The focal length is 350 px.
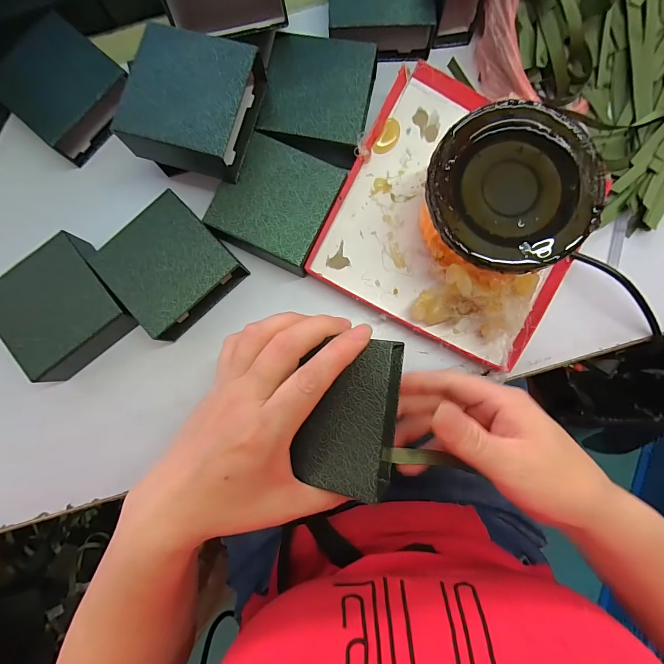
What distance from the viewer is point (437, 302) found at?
295 mm

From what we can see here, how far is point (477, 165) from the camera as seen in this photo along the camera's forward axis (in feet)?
0.81

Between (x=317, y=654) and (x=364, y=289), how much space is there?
0.810 ft

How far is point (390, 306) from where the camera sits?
1.019 feet

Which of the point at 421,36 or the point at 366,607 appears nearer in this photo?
the point at 366,607

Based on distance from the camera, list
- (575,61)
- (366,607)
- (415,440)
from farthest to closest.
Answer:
(575,61) > (415,440) > (366,607)

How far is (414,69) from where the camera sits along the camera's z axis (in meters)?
0.31

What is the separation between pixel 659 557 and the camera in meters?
0.21

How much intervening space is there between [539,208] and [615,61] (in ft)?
0.68

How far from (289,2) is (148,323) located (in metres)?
0.35

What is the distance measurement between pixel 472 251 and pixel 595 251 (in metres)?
0.17

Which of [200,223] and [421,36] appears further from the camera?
[421,36]

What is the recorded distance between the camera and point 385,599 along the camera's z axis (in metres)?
0.22

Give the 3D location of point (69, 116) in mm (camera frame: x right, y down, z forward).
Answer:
(-226, -186, 304)

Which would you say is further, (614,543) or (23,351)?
(23,351)

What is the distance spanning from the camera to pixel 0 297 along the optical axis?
0.957 feet

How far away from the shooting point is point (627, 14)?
0.31m

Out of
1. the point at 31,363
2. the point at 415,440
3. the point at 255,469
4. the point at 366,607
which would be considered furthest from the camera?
the point at 31,363

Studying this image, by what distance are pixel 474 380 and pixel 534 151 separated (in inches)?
6.53

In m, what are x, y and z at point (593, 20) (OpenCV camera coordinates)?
(0.233, -0.277, 0.315)

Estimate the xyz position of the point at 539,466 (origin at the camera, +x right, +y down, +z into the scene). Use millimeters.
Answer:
(116, 75, 198)

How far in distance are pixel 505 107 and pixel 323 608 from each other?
13.66 inches

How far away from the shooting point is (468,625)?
19.7cm
